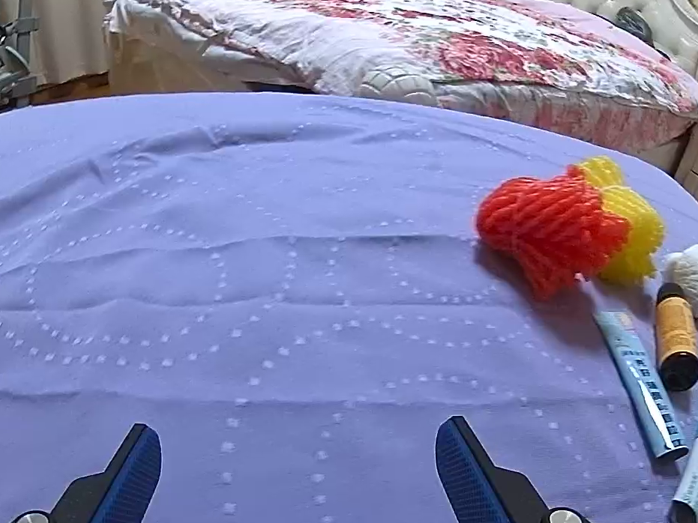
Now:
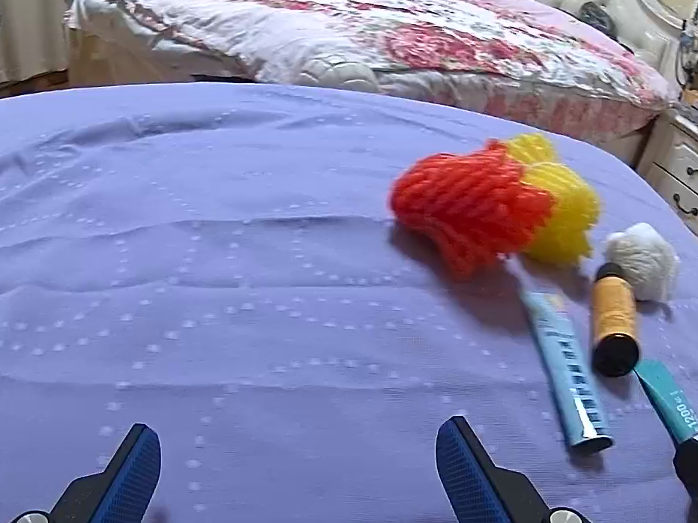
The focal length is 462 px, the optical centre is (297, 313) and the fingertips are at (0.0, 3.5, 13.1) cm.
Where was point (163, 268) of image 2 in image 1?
[266, 284]
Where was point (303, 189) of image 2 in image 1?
[387, 206]
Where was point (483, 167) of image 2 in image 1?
[568, 195]
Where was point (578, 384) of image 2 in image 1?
[656, 399]
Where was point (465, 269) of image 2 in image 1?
[548, 289]
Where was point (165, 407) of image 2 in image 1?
[283, 423]
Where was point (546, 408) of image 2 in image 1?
[624, 421]
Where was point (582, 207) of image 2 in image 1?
[649, 231]
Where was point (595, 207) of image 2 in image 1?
[661, 230]
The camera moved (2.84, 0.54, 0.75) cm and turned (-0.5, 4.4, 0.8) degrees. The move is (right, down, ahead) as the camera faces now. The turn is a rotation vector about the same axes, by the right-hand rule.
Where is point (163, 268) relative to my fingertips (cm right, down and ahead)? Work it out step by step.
Same point in image 1: (266, 284)
Lens distortion: small
Corrected for the turn = (266, 284) rotated by (0.5, -4.4, -0.8) degrees = (230, 280)
Shift in x = 230 - 163 = 67 px
Pixels from centre = 230 - 297 = -67 px
Depth = (focal length * move right - pixels from centre * move ahead) / shift = (462 * 2.84 - (-67) * 0.75) / 67 = (1312.08 - (-50.25)) / 67 = 1362.33 / 67 = 20.3 cm
Right of the camera: about -6.1 cm
Down from the camera: about -2.0 cm
From the fingertips = (right, down, depth) - fingertips = (-6.1, -2.0, 20.3) - (0.0, 3.5, 13.1) = (-6.1, -5.5, 7.2) cm
Would the fingertips close on that exact spot? no
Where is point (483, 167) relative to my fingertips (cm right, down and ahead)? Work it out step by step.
Same point in image 1: (568, 195)
Lens distortion: too large to triangulate
Estimated depth: about 17.5 cm
Right of the camera: about 7.8 cm
Down from the camera: about -6.1 cm
From the fingertips = (right, down, depth) - fingertips = (7.8, -6.1, 17.5) - (0.0, 3.5, 13.1) = (7.8, -9.6, 4.4) cm
Would the fingertips close on that exact spot? no
